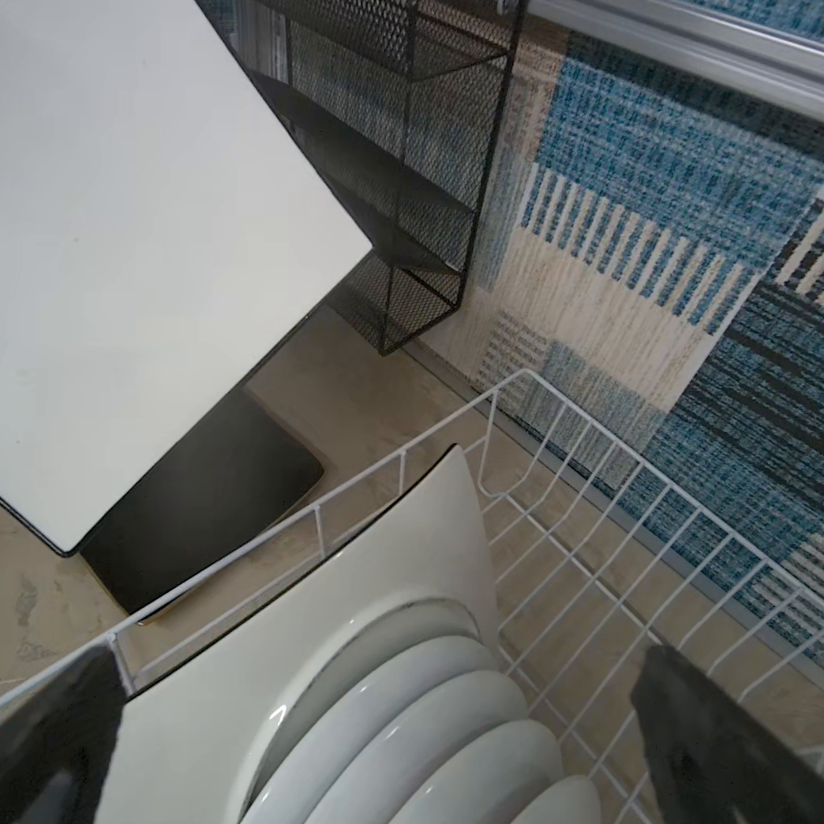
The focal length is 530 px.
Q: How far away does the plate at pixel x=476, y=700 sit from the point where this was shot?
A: approx. 254 mm
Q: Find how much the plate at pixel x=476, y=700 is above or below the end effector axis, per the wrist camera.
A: 154 mm down
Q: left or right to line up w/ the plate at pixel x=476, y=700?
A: right
